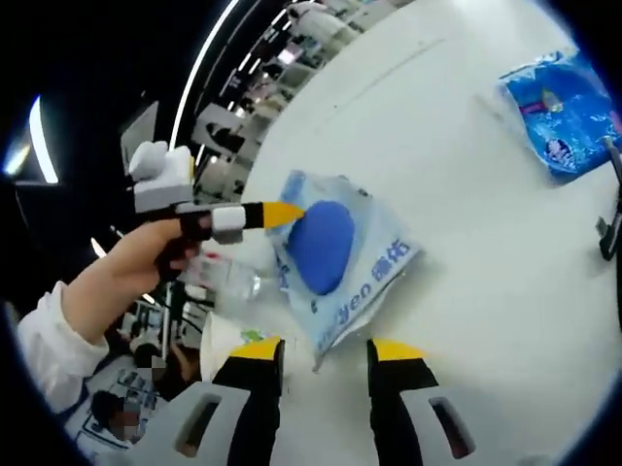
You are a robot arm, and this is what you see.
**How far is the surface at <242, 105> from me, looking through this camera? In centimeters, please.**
216.3 cm from the camera.

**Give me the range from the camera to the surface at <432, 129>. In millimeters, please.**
136 mm, roughly.

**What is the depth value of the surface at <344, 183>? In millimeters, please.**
It's roughly 184 mm from the lens.

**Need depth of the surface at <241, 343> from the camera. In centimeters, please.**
Depth: 14.7 cm.

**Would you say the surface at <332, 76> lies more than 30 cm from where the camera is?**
yes

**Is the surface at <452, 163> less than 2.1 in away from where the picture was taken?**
no

